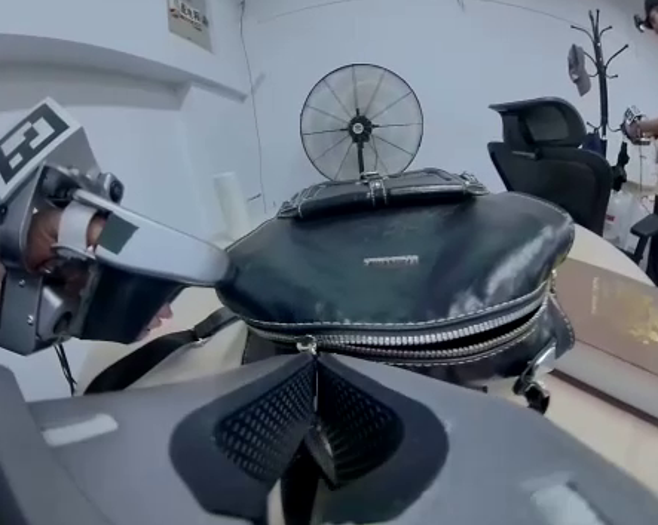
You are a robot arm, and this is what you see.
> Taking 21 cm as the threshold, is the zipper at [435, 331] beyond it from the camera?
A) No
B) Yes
A) No
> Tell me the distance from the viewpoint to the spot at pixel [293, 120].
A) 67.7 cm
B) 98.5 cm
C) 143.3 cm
C) 143.3 cm
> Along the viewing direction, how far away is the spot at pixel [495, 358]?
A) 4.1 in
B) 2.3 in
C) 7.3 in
A) 4.1 in
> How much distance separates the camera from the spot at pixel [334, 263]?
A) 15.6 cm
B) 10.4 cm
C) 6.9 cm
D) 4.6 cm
A) 15.6 cm
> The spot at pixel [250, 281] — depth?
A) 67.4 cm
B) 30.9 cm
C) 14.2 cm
C) 14.2 cm
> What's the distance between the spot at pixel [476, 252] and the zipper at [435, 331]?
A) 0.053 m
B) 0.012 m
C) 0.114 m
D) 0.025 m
A) 0.053 m
